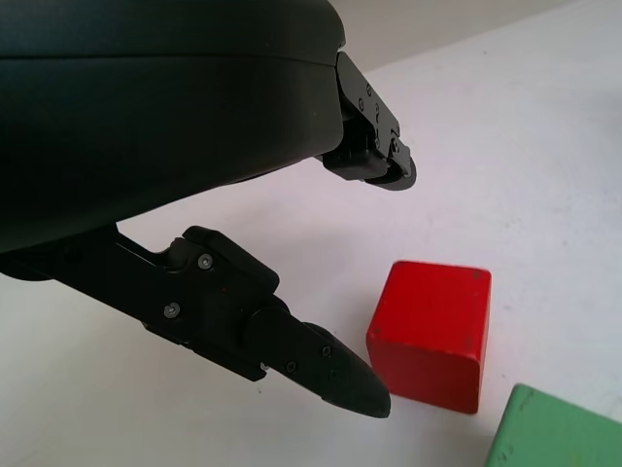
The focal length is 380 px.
1. the depth at the red block? Measure in millimetres. A rough figure will do. Write numbers in words. Not visible? Then just say "can't see it".
One hundred sixty-four millimetres
2. What distance is point column 400, row 334 from the camera at? Measure in millimetres. A rough figure will do. Write numbers in words.
One hundred sixty-nine millimetres
3. Given 200 millimetres, is point column 53, row 395 nearer the camera than that? True or false?
False
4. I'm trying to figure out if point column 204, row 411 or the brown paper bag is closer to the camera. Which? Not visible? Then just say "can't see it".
can't see it
